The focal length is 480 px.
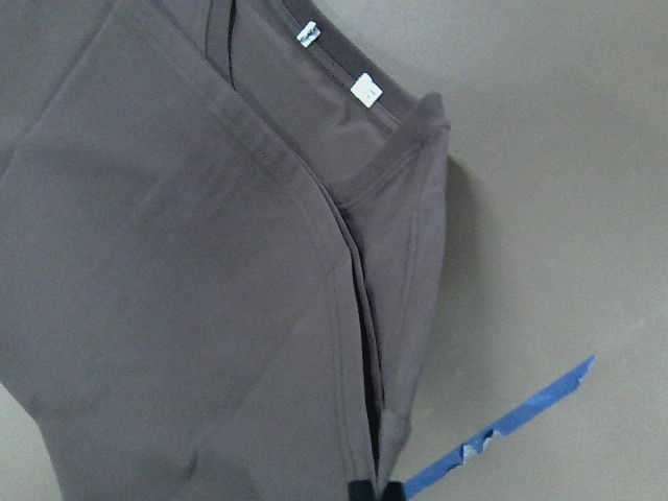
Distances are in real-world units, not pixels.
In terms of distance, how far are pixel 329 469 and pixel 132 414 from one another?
0.163m

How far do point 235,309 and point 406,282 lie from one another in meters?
0.135

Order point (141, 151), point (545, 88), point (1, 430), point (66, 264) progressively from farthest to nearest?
point (1, 430), point (66, 264), point (141, 151), point (545, 88)

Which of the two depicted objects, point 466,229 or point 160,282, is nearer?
point 466,229

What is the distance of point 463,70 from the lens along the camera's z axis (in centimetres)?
27.8

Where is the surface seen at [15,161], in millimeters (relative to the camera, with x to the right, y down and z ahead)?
(-251, -69, 377)

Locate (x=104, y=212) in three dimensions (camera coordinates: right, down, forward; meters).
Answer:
(-0.170, -0.027, 0.356)

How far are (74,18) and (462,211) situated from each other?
30.6cm

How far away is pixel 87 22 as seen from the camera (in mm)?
343

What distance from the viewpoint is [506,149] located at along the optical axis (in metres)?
0.275

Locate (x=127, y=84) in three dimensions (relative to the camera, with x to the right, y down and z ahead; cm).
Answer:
(-14.6, -11.6, 34.0)

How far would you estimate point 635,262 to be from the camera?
262 millimetres

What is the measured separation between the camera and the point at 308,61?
300mm

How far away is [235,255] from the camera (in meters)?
0.326

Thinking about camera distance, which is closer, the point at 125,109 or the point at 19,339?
the point at 125,109

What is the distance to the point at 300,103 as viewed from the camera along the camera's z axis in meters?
0.303

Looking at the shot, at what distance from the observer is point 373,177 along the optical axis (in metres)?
0.282

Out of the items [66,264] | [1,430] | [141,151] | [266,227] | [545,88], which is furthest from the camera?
[1,430]

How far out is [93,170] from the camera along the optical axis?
1.165ft

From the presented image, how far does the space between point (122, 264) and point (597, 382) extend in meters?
0.321

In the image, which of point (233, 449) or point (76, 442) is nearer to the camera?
point (233, 449)

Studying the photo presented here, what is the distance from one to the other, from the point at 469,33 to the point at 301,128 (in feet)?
0.368

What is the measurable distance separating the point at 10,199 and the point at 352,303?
0.967ft
